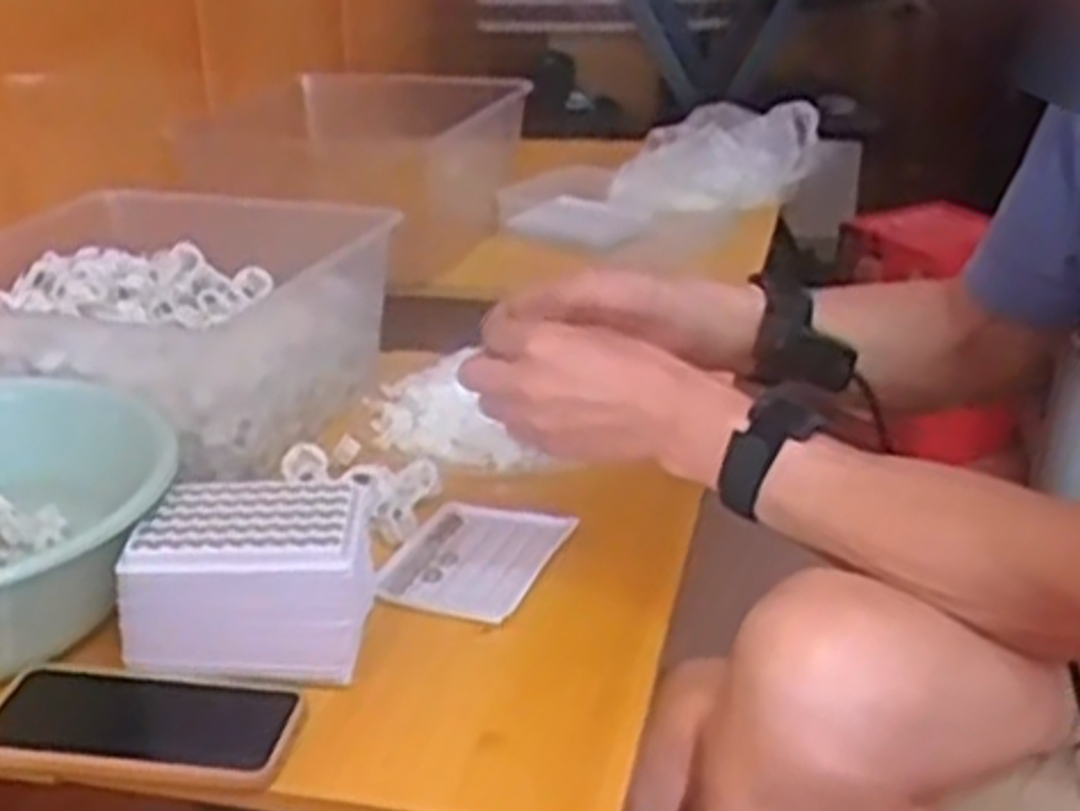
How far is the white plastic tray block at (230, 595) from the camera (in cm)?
84.5
